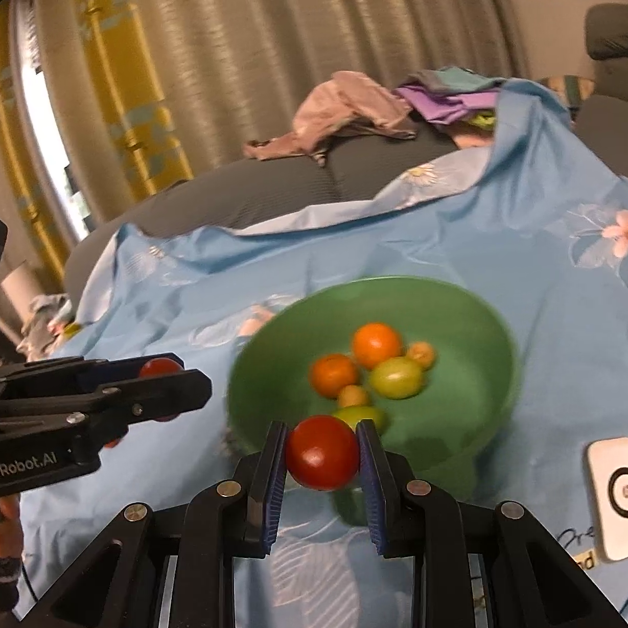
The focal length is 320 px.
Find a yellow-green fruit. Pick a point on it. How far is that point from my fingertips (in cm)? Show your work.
Where the fingertips would meet: pixel (324, 434), depth ≈ 12.9 cm
Yellow-green fruit: pixel (399, 376), depth ≈ 25.3 cm
Ahead = object depth - fingertip depth = 25.3 - 12.9 = 12.4 cm
Right of the fingertips ≈ 6.2 cm
Down from the fingertips ≈ -1.2 cm
Straight-line distance = sqrt(ahead^2 + right^2 + down^2) = sqrt(12.4^2 + 6.2^2 + (-1.2)^2) = 13.9 cm
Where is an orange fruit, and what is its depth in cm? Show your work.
Location: (333, 372)
Edge pixels: (313, 387), (352, 361)
Size in pixels = sqrt((352 - 313)^2 + (387 - 361)^2) = 47 px
True size ≈ 4.2 cm
Depth = focal length * true size / size in pixels = 320 * 4.2 / 47 = 28.6 cm
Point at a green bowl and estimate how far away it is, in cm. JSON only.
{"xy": [441, 427], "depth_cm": 22.9}
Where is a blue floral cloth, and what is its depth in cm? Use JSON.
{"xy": [558, 240], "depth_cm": 38.7}
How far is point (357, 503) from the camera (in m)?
0.136
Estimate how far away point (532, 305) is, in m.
0.311
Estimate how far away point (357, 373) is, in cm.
27.8
